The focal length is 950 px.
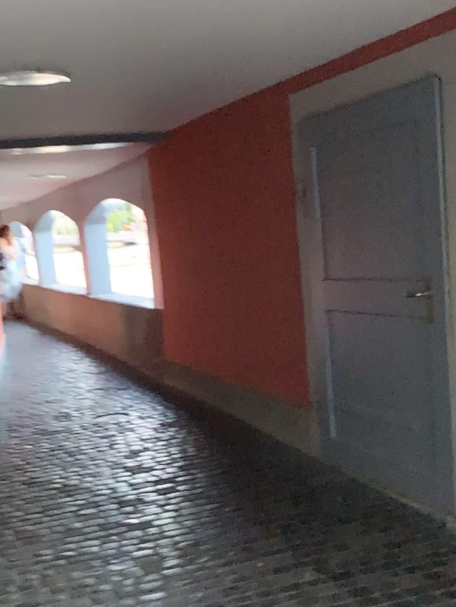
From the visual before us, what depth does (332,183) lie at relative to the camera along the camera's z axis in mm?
4901

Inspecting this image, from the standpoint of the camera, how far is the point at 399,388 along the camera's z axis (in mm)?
4449

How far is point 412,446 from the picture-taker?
14.4ft

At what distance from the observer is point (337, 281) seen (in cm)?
496

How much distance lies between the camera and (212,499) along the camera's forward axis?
4662 millimetres

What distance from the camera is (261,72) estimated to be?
190 inches

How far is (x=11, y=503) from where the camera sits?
480 centimetres

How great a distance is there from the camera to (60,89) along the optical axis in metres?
4.70

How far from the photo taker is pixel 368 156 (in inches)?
178
